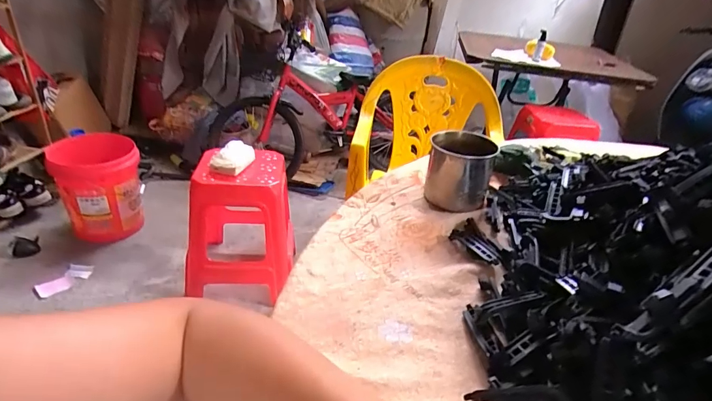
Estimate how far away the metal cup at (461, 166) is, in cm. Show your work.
Endpoints: (461, 130), (461, 212)
Physical size ≈ 12.4 cm
Size in the image = 212 - 130 = 82 px
Focal length ≈ 400 px
Depth = focal length · physical size / size in the image = 400 · 12.4 / 82 = 60.5 cm
